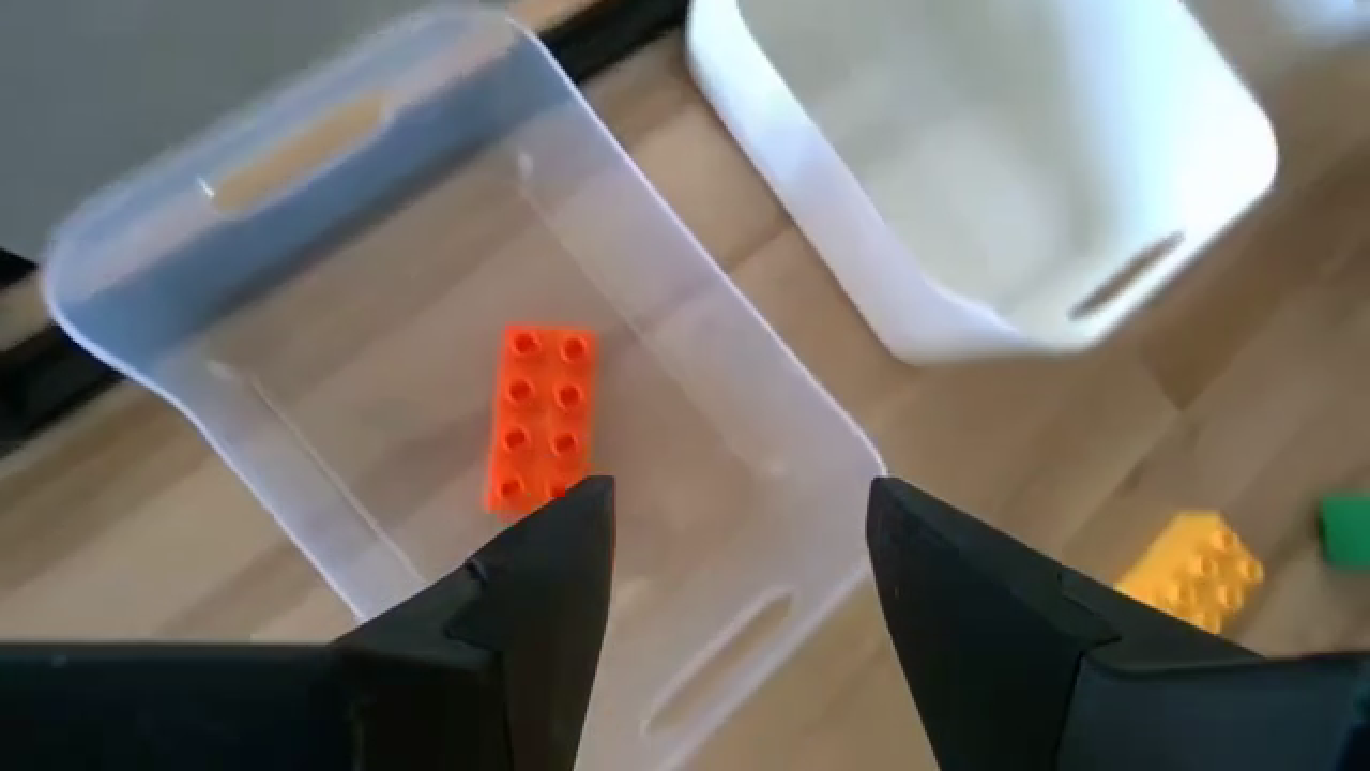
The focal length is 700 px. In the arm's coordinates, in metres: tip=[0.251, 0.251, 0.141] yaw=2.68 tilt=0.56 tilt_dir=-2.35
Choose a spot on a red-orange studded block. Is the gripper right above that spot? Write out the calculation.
Red-orange studded block: pixel (544, 382)
Where the gripper would land: (640, 518)
Offset right in the picture: about -0.036 m
Offset up in the picture: about 0.045 m
Picture right, in the arm's axes = (cos(yaw), sin(yaw)) = (cos(2.68), sin(2.68)) = (-0.895, 0.445)
Picture up, in the arm's axes = (-sin(yaw), cos(yaw)) = (-0.445, -0.895)
Move = offset right * picture right + offset up * picture up = -0.036 * (-0.895, 0.445) + 0.045 * (-0.445, -0.895) = (0.012, -0.056) m
Goal = tip + move = (0.251, 0.251) + (0.012, -0.056) = (0.263, 0.195) m
Length of the move = sqrt(0.012^2 + (-0.056)^2) = 0.057 m
Lined up (within 0.02 m)? 0.057 >= 0.02, so no
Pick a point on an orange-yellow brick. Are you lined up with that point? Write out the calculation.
Orange-yellow brick: pixel (1195, 577)
Where the gripper would land: (640, 518)
Offset right in the picture: about 0.224 m
Offset up in the picture: about -0.025 m
Picture right, in the arm's axes = (cos(yaw), sin(yaw)) = (cos(2.68), sin(2.68)) = (-0.895, 0.445)
Picture up, in the arm's axes = (-sin(yaw), cos(yaw)) = (-0.445, -0.895)
Move = offset right * picture right + offset up * picture up = 0.224 * (-0.895, 0.445) + (-0.025) * (-0.445, -0.895) = (-0.189, 0.122) m
Goal = tip + move = (0.251, 0.251) + (-0.189, 0.122) = (0.062, 0.373) m
Length of the move = sqrt((-0.189)^2 + 0.122^2) = 0.225 m
Lined up (within 0.02 m)? 0.225 >= 0.02, so no
